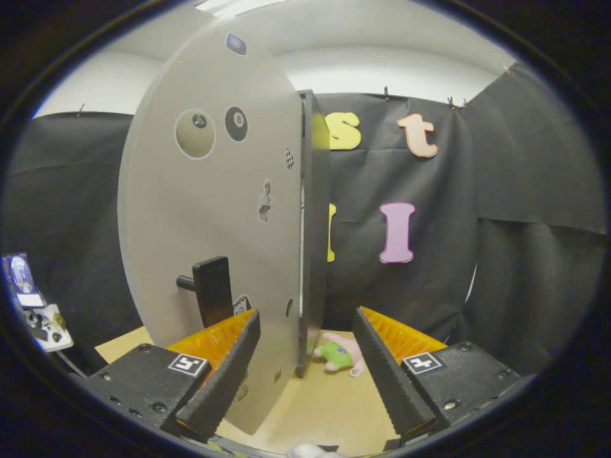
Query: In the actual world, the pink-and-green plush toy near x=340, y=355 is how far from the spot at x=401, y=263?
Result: ~58.1 cm
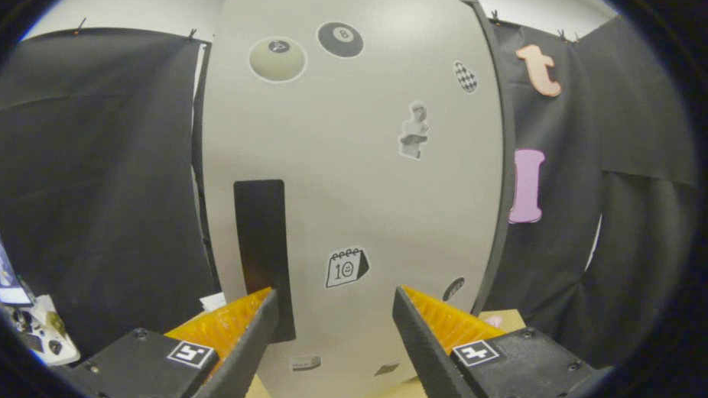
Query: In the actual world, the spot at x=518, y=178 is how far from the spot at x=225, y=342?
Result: ~105.4 cm
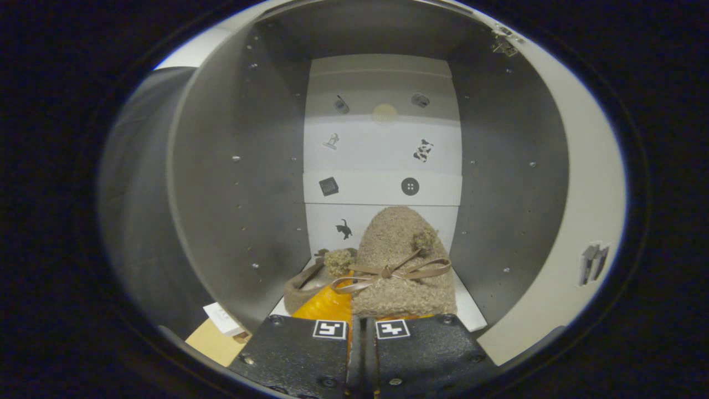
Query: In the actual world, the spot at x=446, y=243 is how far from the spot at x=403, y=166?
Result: ~24.6 cm
